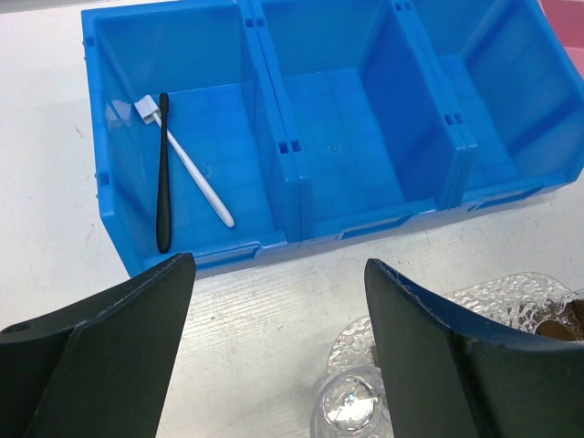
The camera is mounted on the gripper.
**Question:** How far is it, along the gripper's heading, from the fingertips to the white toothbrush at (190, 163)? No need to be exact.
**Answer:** ~21cm

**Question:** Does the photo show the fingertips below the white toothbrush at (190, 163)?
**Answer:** yes

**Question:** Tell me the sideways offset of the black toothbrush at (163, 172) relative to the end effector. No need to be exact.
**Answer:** left by 13cm

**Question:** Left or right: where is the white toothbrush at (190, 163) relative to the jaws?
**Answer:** left

